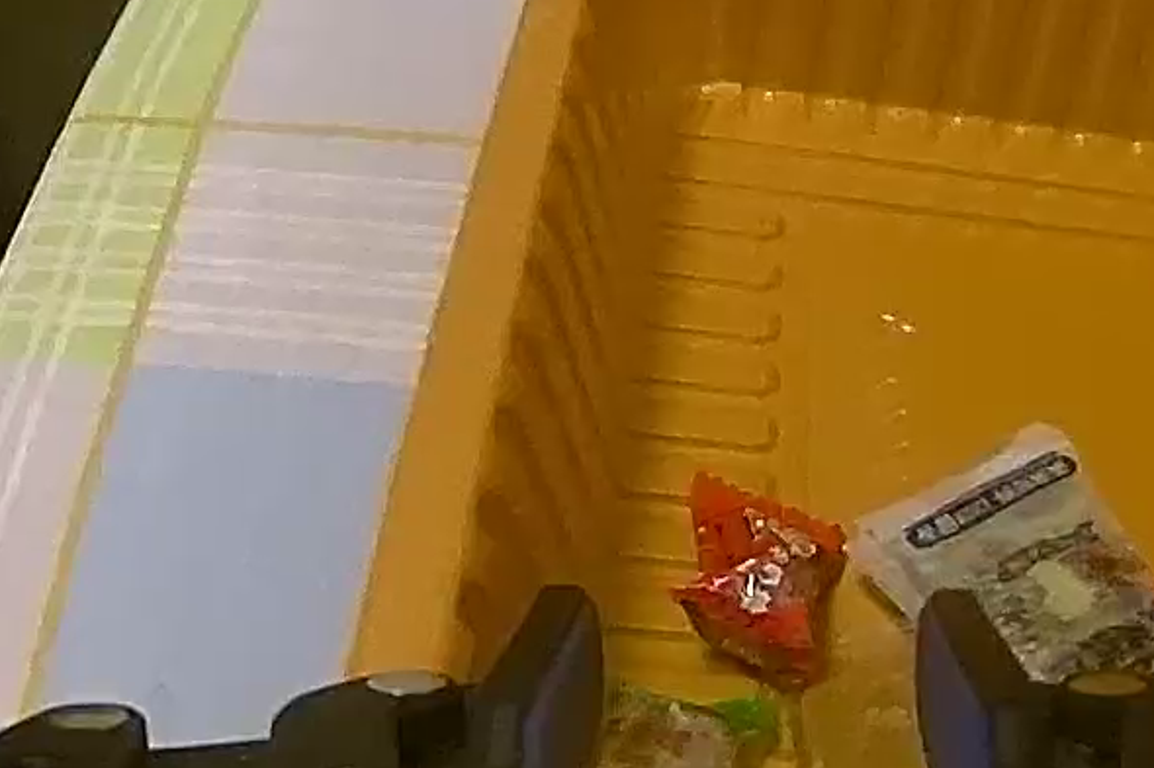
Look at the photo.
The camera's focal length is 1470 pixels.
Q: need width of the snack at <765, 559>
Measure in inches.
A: About 0.9 inches.
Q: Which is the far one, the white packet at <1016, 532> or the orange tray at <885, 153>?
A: The orange tray, I'd say.
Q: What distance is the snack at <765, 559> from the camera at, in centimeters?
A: It's roughly 24.6 centimeters from the lens.
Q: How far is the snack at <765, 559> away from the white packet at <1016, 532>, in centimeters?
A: Straight line: 4.5 centimeters.
